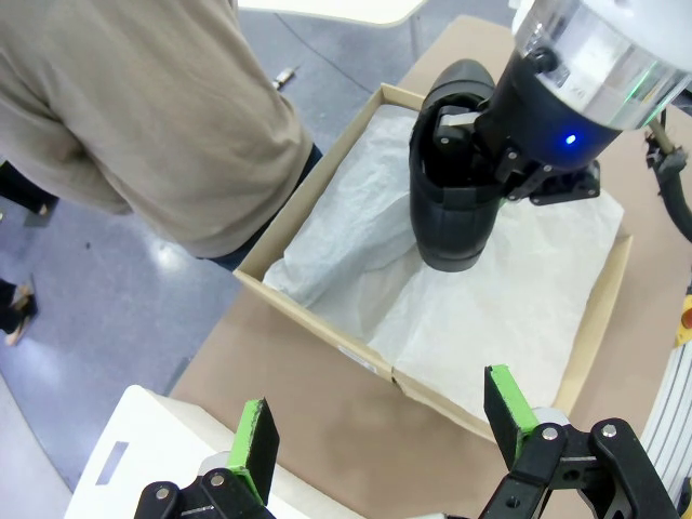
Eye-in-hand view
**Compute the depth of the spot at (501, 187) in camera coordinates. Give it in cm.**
Somewhere near 26.7 cm.

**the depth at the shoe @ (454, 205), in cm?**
26.8 cm or so.

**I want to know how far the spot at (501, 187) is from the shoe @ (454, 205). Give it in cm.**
~3.9 cm

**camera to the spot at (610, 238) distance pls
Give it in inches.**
I'd estimate 17.4 in.

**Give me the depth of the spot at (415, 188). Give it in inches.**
Maybe 11.7 in.

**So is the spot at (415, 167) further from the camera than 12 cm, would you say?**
yes

